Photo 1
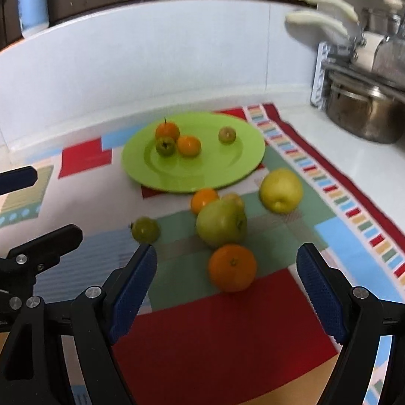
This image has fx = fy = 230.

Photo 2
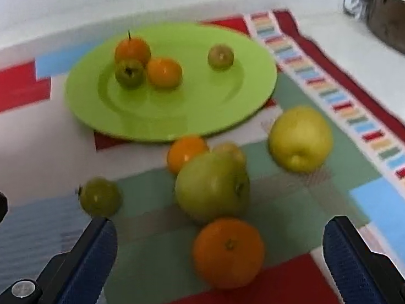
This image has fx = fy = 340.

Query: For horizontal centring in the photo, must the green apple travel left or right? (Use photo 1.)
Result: Left
